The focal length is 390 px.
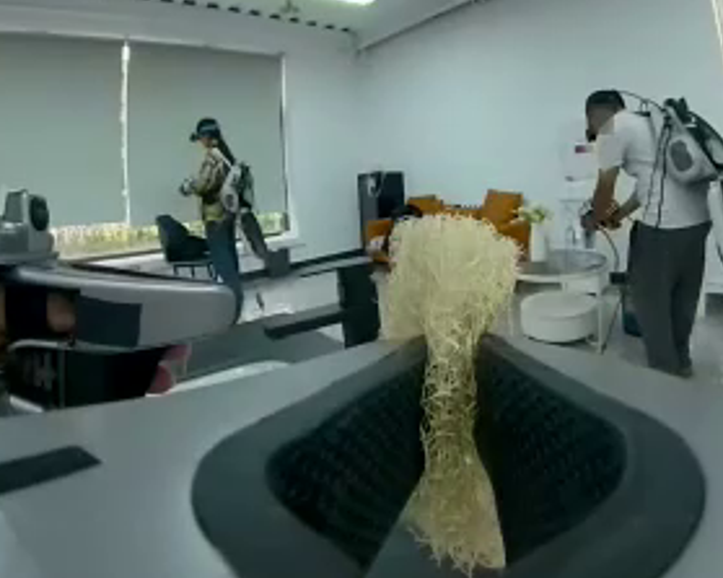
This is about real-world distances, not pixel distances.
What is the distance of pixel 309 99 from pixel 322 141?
1.708ft

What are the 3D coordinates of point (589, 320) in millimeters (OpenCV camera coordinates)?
(1194, 231, 1938)

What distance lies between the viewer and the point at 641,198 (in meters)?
1.279

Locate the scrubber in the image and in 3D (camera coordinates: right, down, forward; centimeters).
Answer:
(449, 270), at (2.3, -0.4, 10.6)

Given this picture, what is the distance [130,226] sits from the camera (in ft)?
12.651

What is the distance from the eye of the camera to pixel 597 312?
1933 mm

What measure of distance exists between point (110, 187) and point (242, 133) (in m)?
1.478

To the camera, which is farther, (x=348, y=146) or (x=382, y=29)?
(x=348, y=146)

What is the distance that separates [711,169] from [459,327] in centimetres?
152.8

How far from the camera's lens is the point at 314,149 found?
449.7cm

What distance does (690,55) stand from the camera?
168.0 centimetres

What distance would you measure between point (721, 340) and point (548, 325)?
3.082 ft

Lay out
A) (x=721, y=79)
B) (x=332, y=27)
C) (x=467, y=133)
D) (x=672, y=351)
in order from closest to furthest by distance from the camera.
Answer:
(x=672, y=351), (x=721, y=79), (x=467, y=133), (x=332, y=27)

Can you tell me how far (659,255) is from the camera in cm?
123.6

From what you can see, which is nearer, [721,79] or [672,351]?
[672,351]

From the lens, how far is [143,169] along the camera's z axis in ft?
12.340

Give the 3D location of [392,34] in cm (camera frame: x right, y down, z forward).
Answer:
(23.7, -277.1, 373.2)

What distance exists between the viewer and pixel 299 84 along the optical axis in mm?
4208
